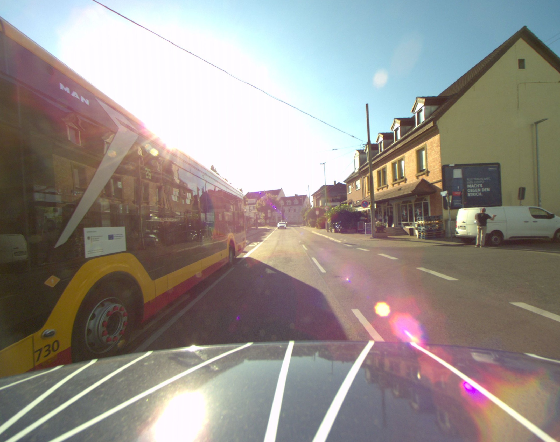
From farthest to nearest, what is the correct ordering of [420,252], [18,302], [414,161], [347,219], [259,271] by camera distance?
[347,219] → [414,161] → [420,252] → [259,271] → [18,302]

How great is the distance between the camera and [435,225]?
48.7ft

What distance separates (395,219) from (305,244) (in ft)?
31.4

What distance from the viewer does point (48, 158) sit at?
2.43m

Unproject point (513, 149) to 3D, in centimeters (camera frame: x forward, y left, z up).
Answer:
(1447, -1514, 462)

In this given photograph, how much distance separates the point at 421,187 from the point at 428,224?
9.28 feet

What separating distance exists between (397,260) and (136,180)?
28.6 ft

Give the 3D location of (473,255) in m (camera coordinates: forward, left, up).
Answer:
(9.00, -7.76, -1.40)

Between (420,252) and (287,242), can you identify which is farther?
(287,242)

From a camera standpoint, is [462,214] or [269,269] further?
[462,214]

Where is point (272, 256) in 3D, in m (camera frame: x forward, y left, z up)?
(11.63, 0.32, -1.77)

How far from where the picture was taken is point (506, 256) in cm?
842

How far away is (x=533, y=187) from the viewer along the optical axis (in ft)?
47.3

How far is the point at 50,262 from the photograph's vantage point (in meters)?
2.16

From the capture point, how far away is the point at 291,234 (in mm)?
30041

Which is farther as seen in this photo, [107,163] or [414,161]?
[414,161]

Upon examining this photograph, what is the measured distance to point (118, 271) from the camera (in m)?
2.99

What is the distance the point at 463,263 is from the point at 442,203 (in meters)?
8.06

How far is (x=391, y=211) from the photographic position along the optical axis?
21574 mm

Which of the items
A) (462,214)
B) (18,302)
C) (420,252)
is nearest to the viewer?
(18,302)

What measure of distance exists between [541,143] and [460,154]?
564cm

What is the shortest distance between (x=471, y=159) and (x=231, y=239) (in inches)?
620

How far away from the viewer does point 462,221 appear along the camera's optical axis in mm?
11932
